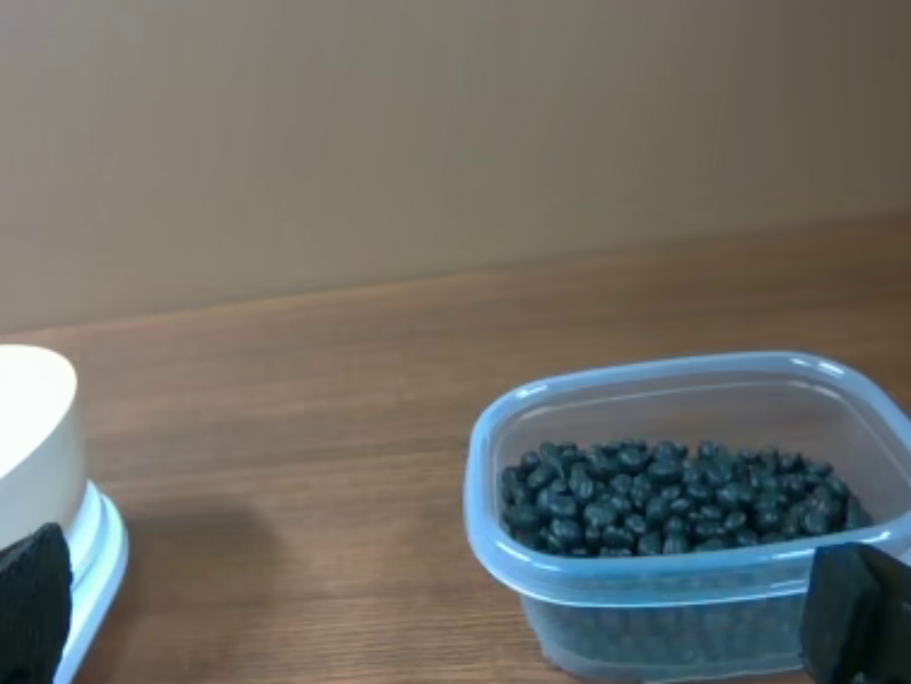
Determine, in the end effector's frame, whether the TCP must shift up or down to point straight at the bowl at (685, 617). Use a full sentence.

To aim directly at the bowl at (685, 617), the end effector must shift, in its own frame, down.

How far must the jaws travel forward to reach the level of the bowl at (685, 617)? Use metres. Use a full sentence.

The remaining forward travel before the fingers are even with the bowl at (685, 617) is 0.115 metres.

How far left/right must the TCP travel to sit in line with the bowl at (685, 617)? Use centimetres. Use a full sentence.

Taken left-right from the claw, the bowl at (685, 617) is located 7.6 centimetres right.

